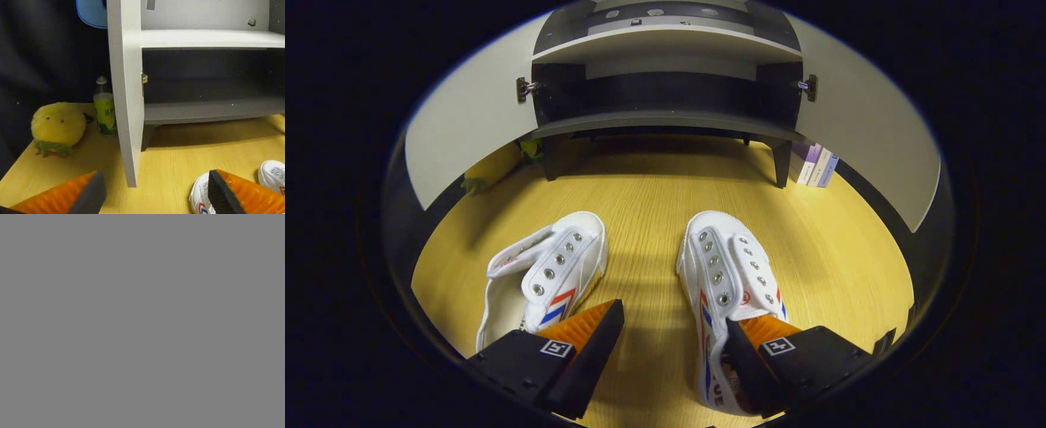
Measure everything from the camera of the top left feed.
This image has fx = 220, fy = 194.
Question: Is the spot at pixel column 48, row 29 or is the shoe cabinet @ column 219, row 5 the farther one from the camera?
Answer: The spot at pixel column 48, row 29

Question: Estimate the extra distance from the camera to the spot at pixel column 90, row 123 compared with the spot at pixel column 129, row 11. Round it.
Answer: ~46 centimeters

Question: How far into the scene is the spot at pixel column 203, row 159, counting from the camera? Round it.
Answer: ~52 centimeters

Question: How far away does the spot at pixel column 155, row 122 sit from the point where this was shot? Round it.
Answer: ~51 centimeters

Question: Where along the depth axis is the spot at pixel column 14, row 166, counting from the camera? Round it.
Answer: ~48 centimeters

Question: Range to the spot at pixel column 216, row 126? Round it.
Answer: ~65 centimeters

